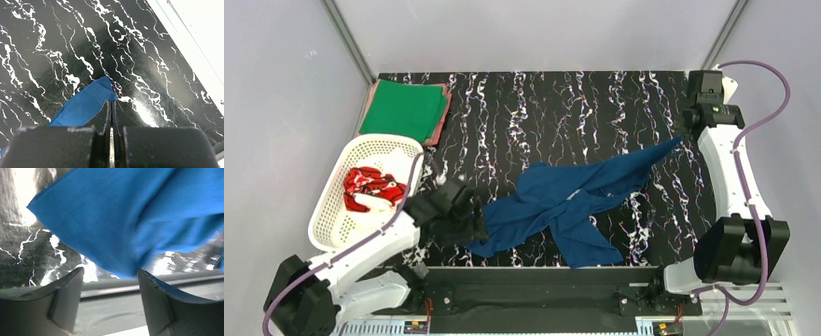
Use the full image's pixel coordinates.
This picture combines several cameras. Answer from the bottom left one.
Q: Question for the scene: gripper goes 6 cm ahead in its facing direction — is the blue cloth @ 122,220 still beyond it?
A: no
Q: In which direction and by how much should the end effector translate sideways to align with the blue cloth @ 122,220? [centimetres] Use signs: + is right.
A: +1.3
